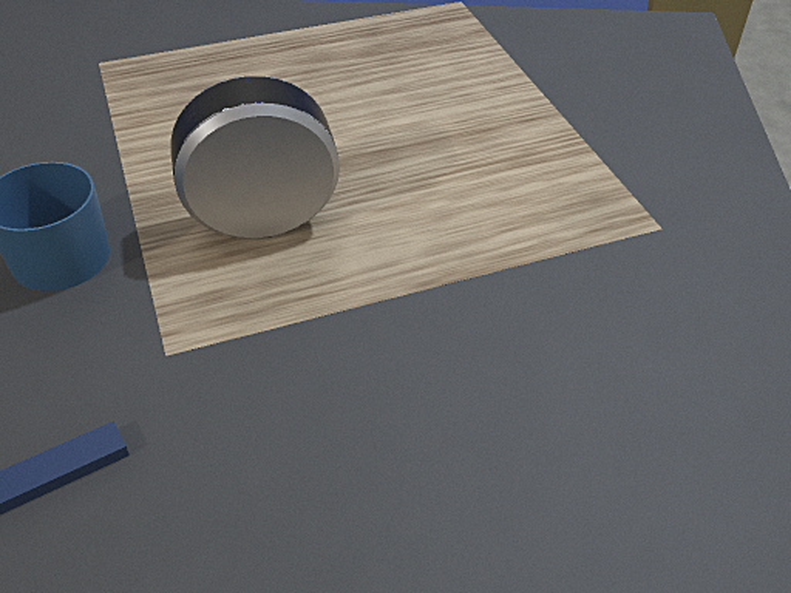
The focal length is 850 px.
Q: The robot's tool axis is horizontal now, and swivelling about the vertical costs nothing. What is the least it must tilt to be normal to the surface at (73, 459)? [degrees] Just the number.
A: 89
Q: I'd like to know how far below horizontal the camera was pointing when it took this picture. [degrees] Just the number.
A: 46
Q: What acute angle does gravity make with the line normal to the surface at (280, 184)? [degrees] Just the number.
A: 90
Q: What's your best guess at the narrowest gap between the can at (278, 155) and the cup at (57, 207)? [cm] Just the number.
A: 4.0
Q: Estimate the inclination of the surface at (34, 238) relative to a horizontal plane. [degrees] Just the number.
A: 90
